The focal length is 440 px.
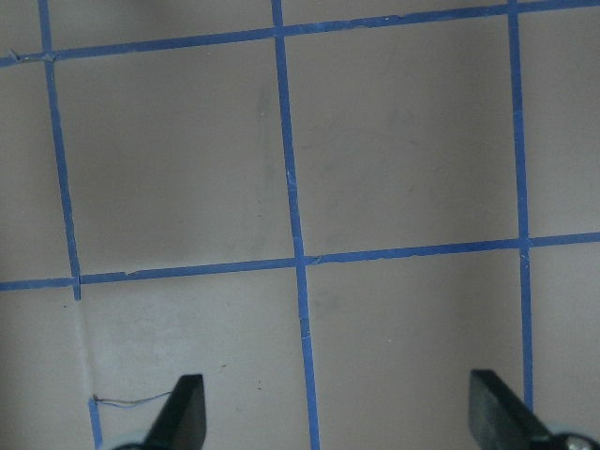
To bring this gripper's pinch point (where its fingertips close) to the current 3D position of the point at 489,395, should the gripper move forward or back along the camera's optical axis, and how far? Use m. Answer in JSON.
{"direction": "back", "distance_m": 0.031}

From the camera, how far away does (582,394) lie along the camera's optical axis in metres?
0.477

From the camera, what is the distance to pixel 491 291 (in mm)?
468

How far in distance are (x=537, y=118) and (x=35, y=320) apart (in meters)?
0.583

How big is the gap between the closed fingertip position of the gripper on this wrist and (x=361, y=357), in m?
0.335

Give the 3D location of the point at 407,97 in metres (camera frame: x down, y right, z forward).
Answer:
(-0.132, 0.109, 0.450)

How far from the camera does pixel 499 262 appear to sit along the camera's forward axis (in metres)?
0.465

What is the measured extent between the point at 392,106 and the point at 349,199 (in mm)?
105

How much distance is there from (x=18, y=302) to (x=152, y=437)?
467mm

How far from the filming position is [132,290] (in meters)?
0.478

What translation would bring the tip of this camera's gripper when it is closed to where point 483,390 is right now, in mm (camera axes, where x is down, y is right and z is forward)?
(-7, 44, -26)

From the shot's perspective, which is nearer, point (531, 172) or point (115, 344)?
point (531, 172)

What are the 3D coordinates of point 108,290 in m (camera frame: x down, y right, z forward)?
(0.072, -0.213, 0.479)

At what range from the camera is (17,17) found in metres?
0.452

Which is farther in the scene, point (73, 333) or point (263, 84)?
point (73, 333)

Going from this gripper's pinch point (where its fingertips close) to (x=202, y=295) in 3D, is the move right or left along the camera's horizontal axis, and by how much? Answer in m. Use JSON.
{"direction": "left", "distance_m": 0.121}

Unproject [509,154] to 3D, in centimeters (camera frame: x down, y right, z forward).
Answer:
(-7.4, 21.6, 45.3)

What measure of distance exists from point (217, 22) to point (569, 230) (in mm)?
426

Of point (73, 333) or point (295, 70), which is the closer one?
point (295, 70)

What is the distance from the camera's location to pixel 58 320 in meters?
0.484

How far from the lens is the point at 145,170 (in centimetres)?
46.5

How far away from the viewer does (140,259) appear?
47.5 centimetres

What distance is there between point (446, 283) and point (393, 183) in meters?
0.123

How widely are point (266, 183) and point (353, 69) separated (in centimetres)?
14.7

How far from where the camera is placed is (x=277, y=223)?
467 mm
